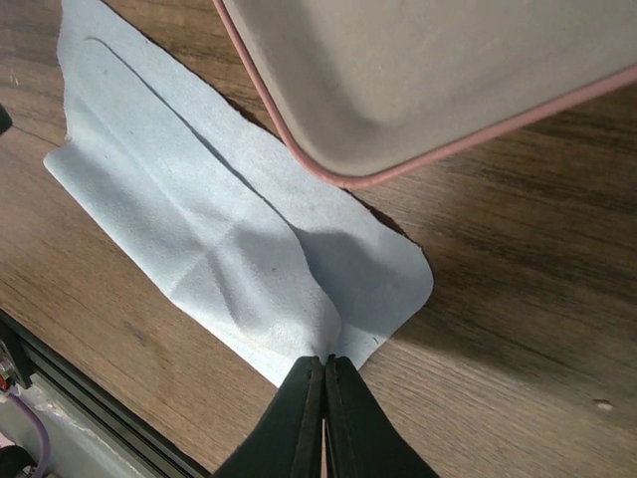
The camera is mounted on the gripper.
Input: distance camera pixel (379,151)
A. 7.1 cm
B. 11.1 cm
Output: A
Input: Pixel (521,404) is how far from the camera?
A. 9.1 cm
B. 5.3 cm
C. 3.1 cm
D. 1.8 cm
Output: A
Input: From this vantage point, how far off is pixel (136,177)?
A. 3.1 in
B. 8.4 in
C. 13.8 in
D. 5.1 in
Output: D
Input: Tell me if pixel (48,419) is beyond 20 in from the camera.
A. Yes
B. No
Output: B
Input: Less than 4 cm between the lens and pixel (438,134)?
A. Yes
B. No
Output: B
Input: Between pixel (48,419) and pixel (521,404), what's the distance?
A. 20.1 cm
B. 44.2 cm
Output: B
